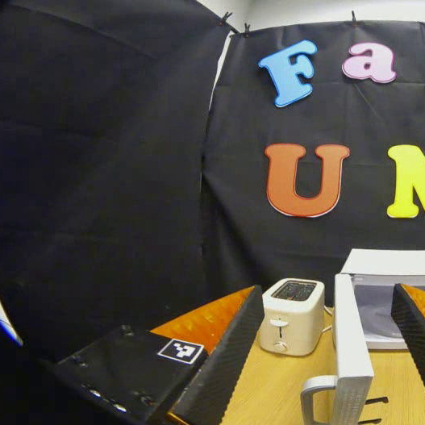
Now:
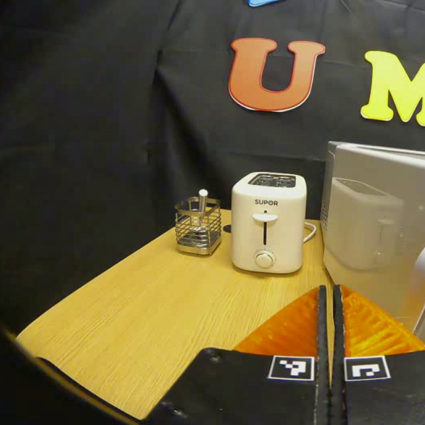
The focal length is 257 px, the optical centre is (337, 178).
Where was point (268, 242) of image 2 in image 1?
[283, 336]
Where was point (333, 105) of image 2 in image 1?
[361, 207]
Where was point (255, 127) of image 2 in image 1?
[293, 231]
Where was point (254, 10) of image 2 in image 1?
[281, 111]
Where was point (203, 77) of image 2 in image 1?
[244, 183]
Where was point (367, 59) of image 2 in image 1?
[390, 156]
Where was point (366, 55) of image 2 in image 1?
[389, 151]
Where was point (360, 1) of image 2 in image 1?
[378, 88]
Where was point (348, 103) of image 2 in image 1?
[375, 204]
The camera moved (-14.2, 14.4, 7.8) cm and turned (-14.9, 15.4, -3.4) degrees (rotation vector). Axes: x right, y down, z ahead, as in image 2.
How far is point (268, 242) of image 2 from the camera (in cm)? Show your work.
Same point in image 1: (283, 336)
Lens distortion: too large to triangulate
Estimated depth ≈ 37.4 cm
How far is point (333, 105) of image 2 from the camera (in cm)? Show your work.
Same point in image 1: (361, 207)
Lens distortion: too large to triangulate
Estimated depth ≈ 79.5 cm
